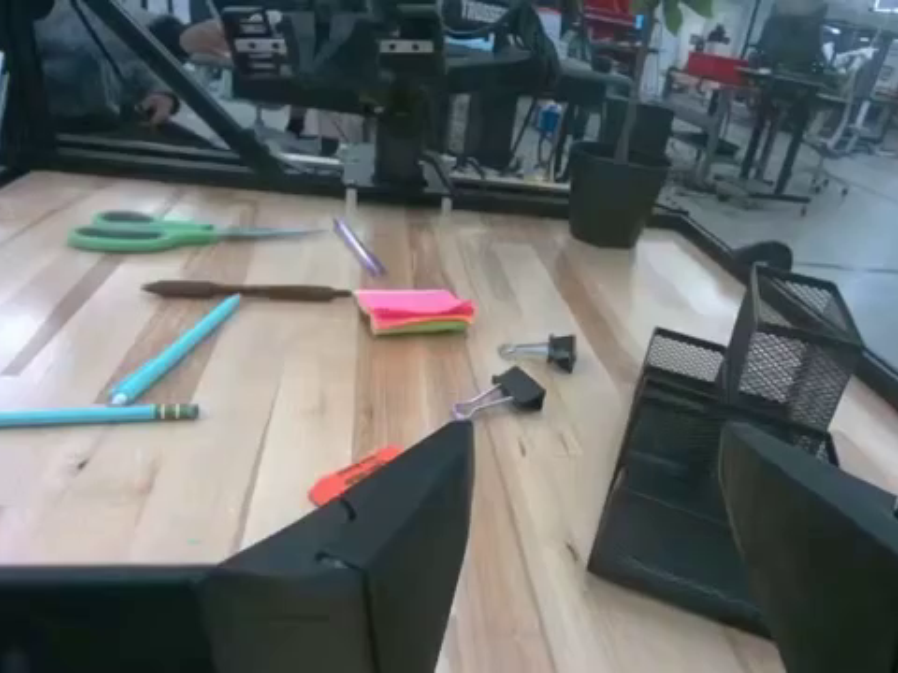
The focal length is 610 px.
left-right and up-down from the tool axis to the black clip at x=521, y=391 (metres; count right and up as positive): [-0.024, -0.109]
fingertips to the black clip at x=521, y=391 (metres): 0.274
